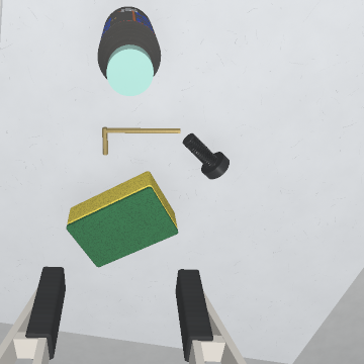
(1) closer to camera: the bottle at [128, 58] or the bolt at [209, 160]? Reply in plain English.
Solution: The bottle is closer to the camera.
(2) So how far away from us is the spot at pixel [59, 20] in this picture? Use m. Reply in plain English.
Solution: I'd say 0.345 m.
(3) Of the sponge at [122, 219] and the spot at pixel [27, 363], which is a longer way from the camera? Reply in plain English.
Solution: It's the spot at pixel [27, 363].
